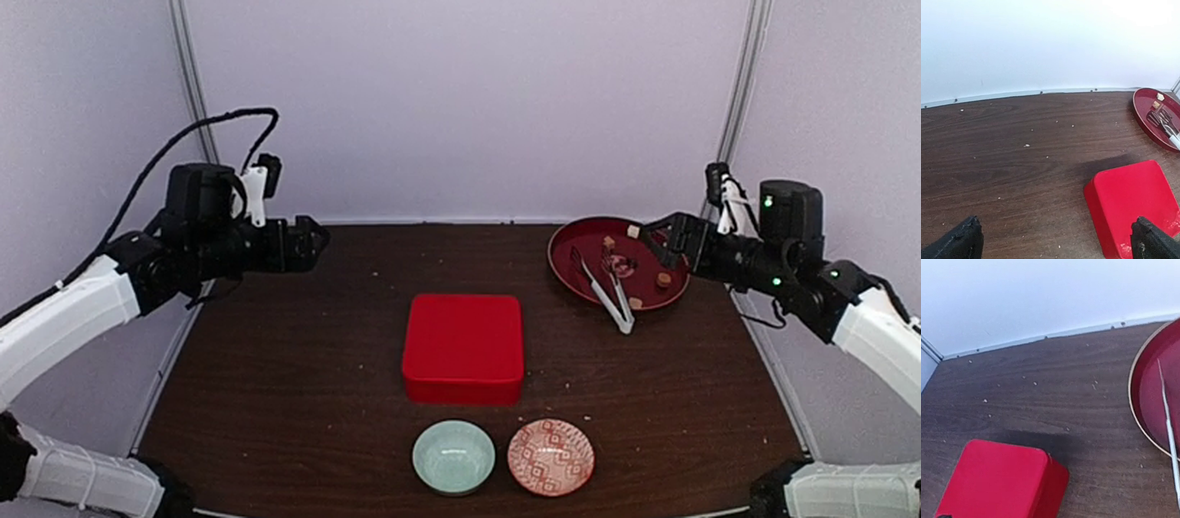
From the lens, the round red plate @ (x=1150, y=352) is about 45 cm away.
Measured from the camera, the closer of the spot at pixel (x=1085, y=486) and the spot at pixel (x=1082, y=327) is the spot at pixel (x=1085, y=486).
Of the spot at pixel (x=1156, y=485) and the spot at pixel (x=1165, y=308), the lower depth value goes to the spot at pixel (x=1156, y=485).
